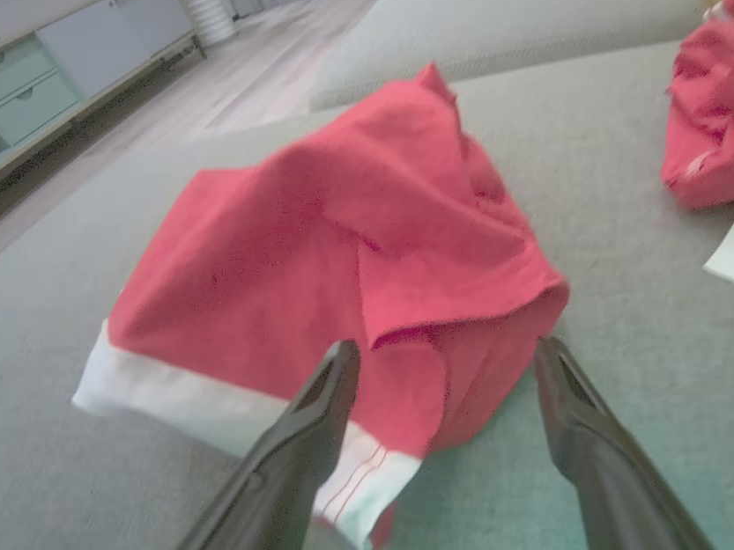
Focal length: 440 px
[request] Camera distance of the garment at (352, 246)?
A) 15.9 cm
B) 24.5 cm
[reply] A)
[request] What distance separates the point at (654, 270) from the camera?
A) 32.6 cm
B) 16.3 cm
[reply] B)
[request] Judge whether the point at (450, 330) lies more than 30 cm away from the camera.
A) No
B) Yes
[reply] A)
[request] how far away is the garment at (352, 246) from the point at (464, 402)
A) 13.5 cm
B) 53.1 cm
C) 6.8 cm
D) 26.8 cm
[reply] C)
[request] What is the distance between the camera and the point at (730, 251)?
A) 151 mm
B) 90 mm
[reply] A)
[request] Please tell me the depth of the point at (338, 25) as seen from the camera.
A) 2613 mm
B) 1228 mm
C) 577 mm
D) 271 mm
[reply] A)
